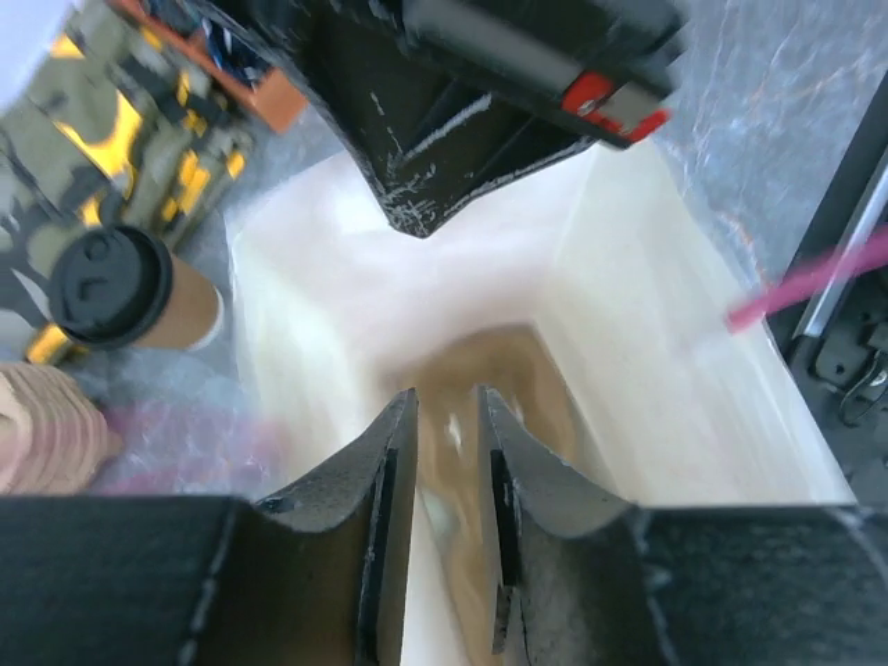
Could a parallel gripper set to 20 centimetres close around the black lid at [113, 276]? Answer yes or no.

Yes.

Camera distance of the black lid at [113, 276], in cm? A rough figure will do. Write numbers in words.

Thirty-five centimetres.

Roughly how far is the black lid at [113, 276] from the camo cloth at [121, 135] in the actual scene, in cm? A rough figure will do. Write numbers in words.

Eighteen centimetres.

